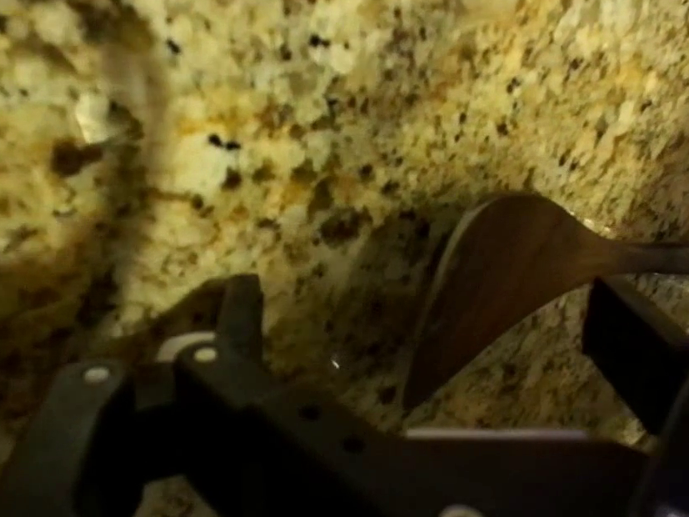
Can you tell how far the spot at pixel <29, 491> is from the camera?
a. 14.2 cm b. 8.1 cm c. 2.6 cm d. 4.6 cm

b

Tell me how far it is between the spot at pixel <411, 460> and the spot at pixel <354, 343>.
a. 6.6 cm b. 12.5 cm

b

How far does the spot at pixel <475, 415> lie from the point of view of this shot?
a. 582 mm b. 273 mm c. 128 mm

b

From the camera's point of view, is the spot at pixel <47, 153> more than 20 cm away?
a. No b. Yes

a

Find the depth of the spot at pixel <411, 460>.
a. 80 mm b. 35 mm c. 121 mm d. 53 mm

a

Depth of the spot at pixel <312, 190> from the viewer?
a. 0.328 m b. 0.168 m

b

